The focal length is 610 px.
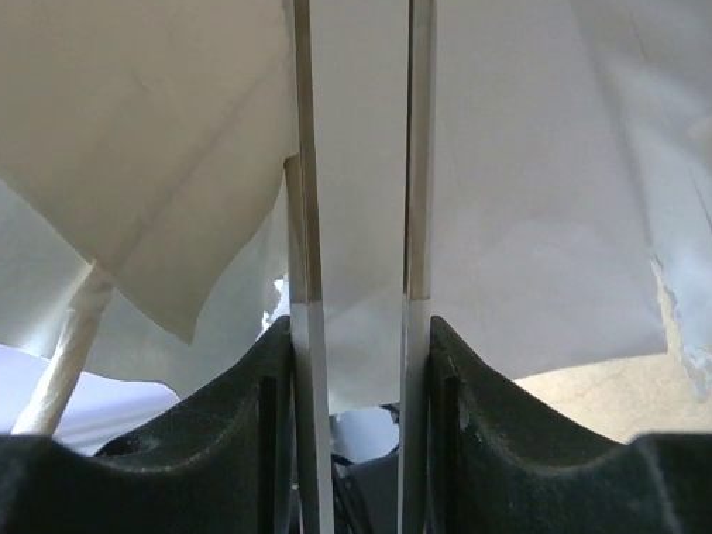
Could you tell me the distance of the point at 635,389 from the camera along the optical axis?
21.0cm

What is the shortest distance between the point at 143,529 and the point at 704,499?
4.0cm

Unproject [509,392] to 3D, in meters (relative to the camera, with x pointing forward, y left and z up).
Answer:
(0.095, -0.024, -0.020)

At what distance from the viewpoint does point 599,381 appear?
22.4cm

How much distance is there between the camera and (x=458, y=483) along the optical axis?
0.081m

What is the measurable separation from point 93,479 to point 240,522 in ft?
0.105

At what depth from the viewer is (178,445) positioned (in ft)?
0.240

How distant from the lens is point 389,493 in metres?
0.363

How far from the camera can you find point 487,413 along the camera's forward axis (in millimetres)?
86

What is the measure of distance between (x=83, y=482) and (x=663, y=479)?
35 millimetres

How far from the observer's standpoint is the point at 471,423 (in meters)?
0.082

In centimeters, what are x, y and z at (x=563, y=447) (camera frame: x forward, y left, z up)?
(7.1, -2.4, -2.1)

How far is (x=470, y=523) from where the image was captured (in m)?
0.073

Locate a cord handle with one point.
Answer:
(64, 352)
